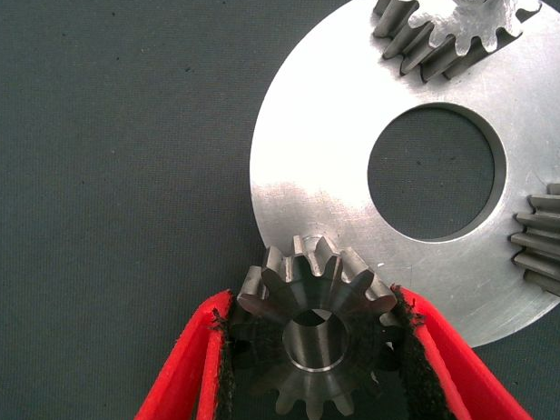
<question>Let me know the depth of the surface at <496, 65>.
(A) 9.5 in (B) 1.3 in (C) 4.9 in (D) 2.5 in</question>
<answer>(C) 4.9 in</answer>
<question>Report the point-to-point distance between the surface at <66, 139> and the surface at <354, 376>.
(A) 10.8 in (B) 5.2 in</question>
<answer>(B) 5.2 in</answer>
<question>At what distance from the camera does the surface at <187, 366> appear?
(A) 2.8 in (B) 6.1 in</question>
<answer>(A) 2.8 in</answer>
<question>More than 8 in between the camera and the surface at <73, 45>?
(A) No (B) Yes</question>
<answer>(A) No</answer>
<question>camera distance: the surface at <267, 100> less than the surface at <354, 376>?
(A) No (B) Yes</question>
<answer>(A) No</answer>
